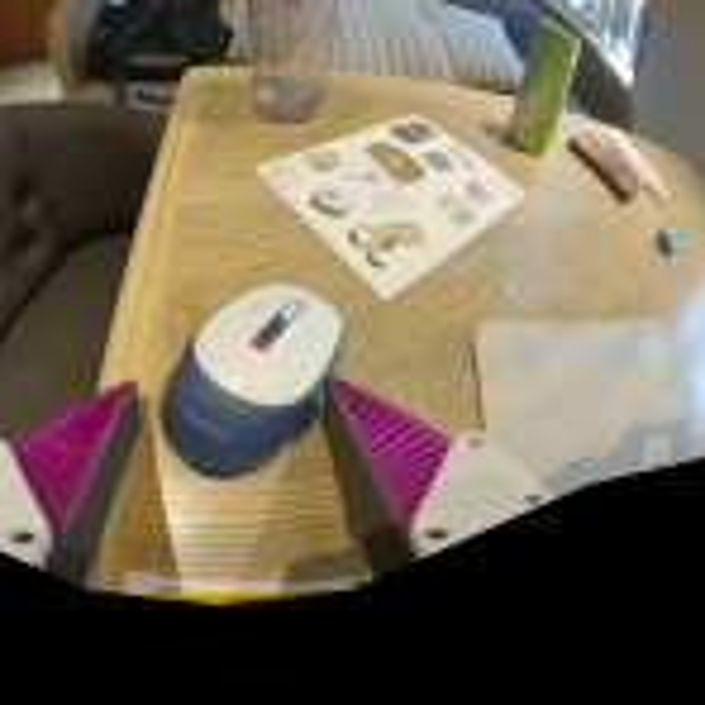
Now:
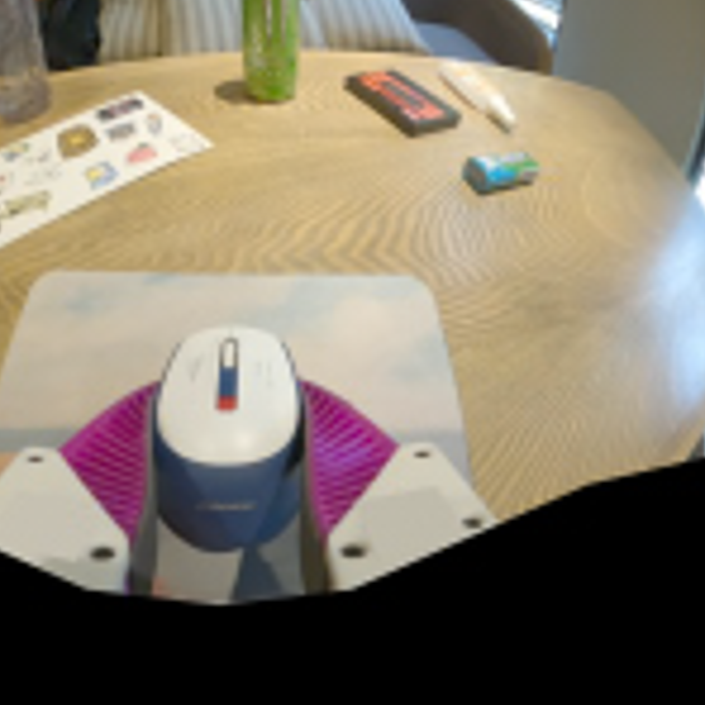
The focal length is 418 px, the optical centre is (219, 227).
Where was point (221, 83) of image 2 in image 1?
[483, 123]
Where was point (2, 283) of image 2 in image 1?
[429, 337]
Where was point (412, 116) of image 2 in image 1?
[621, 184]
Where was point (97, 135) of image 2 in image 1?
[416, 161]
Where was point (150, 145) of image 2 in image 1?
[478, 183]
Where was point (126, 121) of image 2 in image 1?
[432, 149]
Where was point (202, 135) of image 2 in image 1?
[511, 182]
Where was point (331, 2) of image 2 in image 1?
[453, 33]
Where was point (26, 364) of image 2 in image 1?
[506, 425]
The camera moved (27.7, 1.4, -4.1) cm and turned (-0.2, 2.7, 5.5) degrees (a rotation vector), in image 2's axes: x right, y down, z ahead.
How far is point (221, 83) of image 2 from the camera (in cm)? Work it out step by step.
Match in image 1: (483, 123)
Lens distortion: too large to triangulate
Estimated depth ≈ 46.5 cm
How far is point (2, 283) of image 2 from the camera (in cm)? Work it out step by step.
Match in image 1: (429, 337)
Lens distortion: too large to triangulate
Estimated depth ≈ 26.7 cm
